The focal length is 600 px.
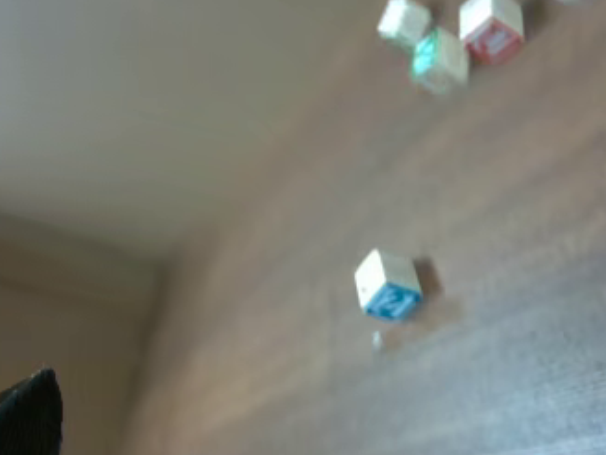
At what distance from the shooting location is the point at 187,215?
3.264 ft

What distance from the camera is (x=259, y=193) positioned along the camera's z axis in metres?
0.77

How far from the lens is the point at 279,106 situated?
2.508 feet

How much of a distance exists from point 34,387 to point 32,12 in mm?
691

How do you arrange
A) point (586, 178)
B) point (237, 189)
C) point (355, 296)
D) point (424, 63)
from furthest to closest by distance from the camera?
point (237, 189)
point (355, 296)
point (424, 63)
point (586, 178)

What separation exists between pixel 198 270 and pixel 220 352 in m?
0.23

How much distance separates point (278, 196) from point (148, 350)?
457 mm

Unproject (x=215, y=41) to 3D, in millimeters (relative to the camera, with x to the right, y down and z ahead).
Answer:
(-100, -214, 688)

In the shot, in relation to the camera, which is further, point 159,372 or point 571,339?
point 159,372

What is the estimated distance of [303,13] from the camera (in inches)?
25.25

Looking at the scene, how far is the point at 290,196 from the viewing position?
0.66 m

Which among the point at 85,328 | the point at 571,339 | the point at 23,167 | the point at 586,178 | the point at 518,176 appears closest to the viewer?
the point at 571,339

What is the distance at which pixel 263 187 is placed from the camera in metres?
0.76

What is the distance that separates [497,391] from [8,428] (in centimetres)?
25.9

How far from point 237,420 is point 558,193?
1.304 feet

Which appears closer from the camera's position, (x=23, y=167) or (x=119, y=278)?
(x=23, y=167)

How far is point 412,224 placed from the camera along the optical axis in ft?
1.37

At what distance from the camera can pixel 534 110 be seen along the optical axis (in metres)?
0.34

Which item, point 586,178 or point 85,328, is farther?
point 85,328

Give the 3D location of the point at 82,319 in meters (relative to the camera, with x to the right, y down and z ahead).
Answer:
(-0.367, 0.151, 1.046)

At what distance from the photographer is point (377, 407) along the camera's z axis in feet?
1.28

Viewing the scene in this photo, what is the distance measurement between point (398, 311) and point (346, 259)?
0.358 ft

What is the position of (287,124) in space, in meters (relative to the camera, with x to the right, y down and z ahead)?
(-0.018, -0.130, 0.754)
